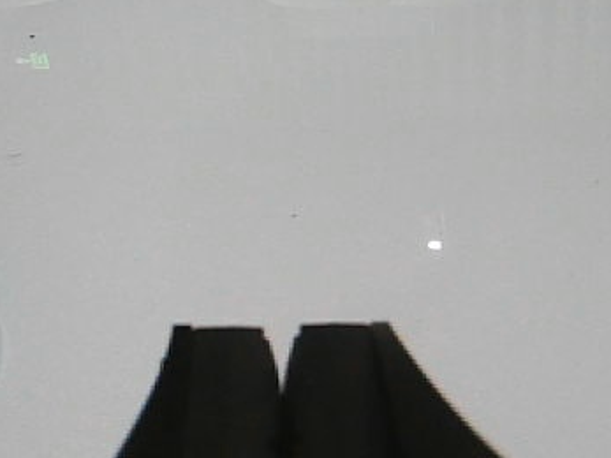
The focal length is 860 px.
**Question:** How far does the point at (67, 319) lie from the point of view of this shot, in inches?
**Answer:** 15.8 in.

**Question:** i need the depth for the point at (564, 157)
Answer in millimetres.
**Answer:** 490 mm.

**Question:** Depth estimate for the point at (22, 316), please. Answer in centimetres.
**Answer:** 40.6 cm.

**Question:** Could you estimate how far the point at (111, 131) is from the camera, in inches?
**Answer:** 21.9 in.

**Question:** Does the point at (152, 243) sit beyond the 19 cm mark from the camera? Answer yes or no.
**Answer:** Yes.

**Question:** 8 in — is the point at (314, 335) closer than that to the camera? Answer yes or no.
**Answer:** Yes.

